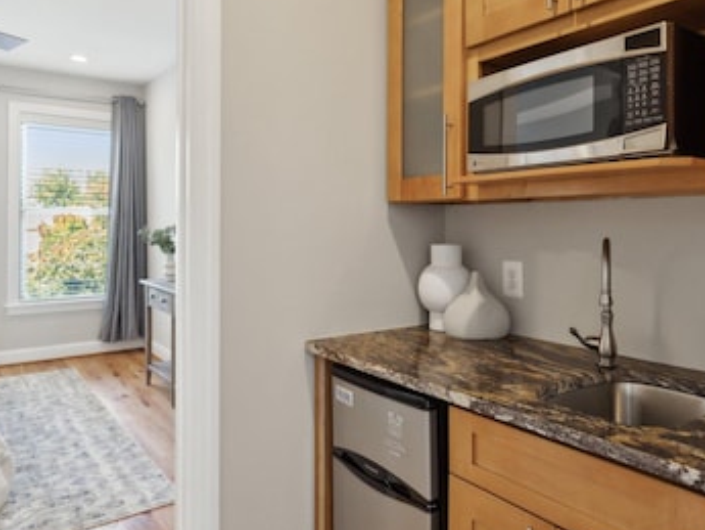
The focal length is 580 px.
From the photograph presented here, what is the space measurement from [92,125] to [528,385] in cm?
561

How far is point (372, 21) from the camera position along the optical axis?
6.82ft

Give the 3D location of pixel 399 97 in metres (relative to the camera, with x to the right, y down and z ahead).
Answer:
(0.18, -0.61, 2.06)

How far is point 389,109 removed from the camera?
210 cm

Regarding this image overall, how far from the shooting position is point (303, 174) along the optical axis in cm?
196

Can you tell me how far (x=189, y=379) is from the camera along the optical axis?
1780mm

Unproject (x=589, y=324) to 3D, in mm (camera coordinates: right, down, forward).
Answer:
(766, 188, 1803)

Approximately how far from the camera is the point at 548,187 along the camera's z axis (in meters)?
1.56

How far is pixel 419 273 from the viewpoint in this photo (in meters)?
2.27

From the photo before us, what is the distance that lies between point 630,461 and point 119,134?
5.82m

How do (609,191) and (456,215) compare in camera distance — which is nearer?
(609,191)

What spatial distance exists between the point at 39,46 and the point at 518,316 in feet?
15.0

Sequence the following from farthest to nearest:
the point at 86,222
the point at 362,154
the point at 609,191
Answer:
the point at 86,222, the point at 362,154, the point at 609,191

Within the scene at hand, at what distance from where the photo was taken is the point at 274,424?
1932mm

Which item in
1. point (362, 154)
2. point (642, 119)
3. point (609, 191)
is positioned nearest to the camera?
point (642, 119)

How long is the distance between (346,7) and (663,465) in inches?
68.1

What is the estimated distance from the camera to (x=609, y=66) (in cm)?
129

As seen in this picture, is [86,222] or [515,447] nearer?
[515,447]

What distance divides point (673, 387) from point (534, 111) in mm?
800

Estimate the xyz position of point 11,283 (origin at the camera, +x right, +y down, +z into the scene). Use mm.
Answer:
(-3080, 154, 5530)

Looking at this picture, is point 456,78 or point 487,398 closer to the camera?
point 487,398

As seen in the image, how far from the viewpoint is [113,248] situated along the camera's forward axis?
5.89 meters

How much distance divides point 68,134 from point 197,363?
4.87m
